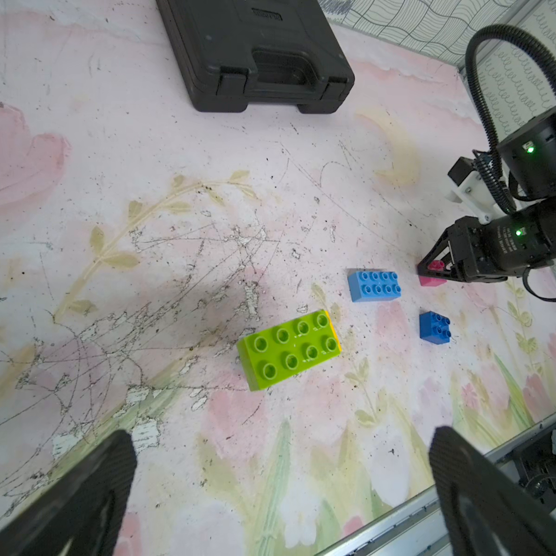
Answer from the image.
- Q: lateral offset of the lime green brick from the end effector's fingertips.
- 3 mm to the left.
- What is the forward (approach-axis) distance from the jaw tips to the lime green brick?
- About 93 mm.
